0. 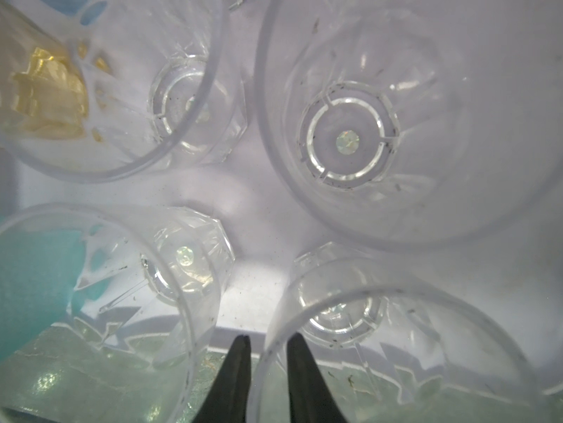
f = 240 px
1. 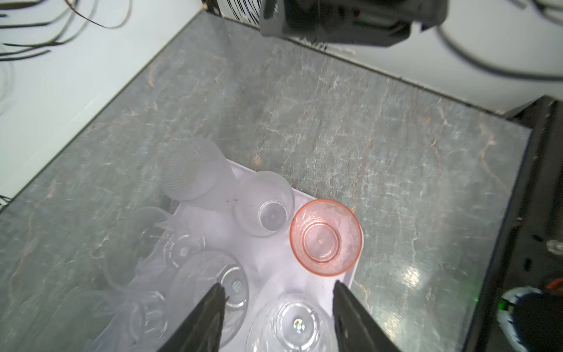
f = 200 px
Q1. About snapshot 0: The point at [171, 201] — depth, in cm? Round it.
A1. About 16 centimetres.

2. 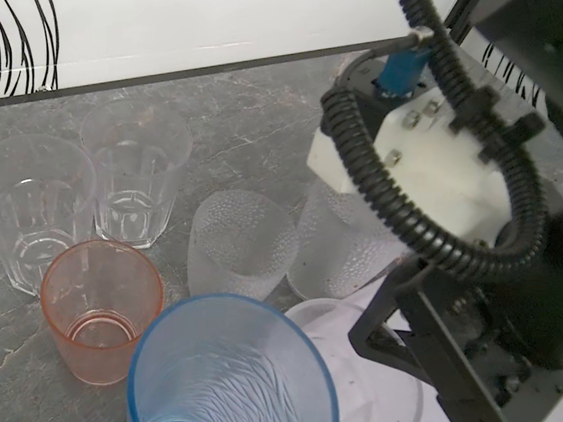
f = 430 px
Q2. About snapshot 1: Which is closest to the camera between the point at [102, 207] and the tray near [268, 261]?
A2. The tray near [268, 261].

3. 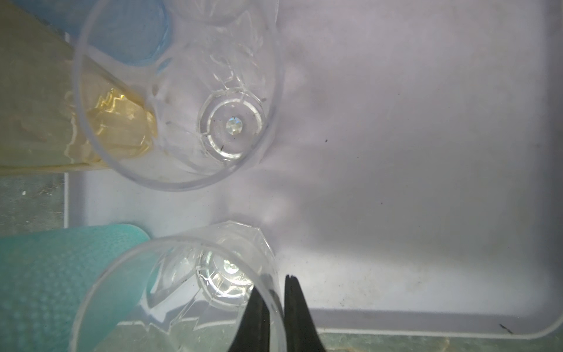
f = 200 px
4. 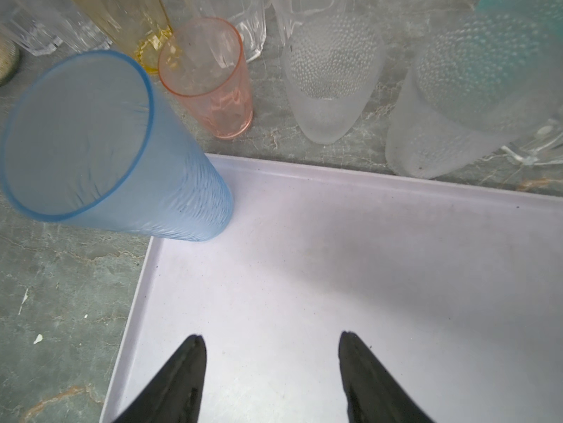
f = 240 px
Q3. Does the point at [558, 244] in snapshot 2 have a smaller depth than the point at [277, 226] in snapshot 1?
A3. Yes.

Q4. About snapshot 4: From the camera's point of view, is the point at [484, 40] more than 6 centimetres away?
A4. Yes.

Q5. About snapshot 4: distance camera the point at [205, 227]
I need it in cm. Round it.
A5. About 19 centimetres.

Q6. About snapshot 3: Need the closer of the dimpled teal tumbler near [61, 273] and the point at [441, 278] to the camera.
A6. The dimpled teal tumbler near [61, 273].

